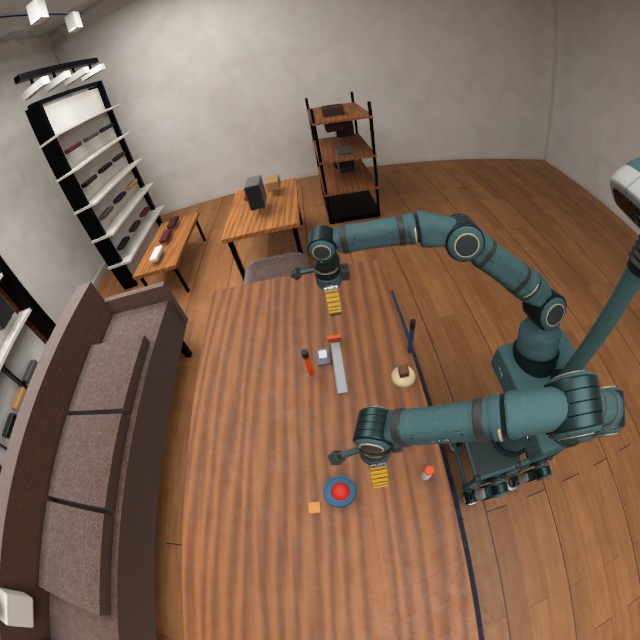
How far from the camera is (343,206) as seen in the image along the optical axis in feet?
10.951

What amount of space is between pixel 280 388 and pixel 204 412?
30.6 centimetres

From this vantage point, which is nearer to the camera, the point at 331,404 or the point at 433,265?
the point at 331,404

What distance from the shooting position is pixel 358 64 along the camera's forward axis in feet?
9.991

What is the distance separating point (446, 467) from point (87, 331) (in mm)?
2424

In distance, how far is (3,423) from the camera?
4.556ft

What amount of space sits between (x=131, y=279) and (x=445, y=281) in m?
3.210

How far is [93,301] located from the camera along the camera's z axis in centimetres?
185.8

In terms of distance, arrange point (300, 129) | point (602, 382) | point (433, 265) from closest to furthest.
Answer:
point (602, 382) < point (433, 265) < point (300, 129)

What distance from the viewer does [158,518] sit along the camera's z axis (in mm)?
1481

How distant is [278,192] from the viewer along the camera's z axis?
2.770 meters

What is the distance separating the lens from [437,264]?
2560 mm

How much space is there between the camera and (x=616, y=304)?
1.582ft

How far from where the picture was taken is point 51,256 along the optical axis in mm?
2634

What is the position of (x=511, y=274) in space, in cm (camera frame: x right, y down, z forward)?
(48.1, -11.4, 68.0)

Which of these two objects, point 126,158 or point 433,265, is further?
point 126,158

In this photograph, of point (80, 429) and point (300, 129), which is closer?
point (80, 429)

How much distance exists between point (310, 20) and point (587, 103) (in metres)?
3.951

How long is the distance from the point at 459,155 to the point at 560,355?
14.476ft

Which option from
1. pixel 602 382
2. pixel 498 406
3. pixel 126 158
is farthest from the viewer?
pixel 126 158

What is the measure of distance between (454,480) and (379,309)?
1.038 m

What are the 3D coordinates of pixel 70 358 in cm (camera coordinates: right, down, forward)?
(-159.4, 24.6, 154.7)

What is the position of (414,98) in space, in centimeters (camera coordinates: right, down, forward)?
(129.3, -303.1, 340.5)
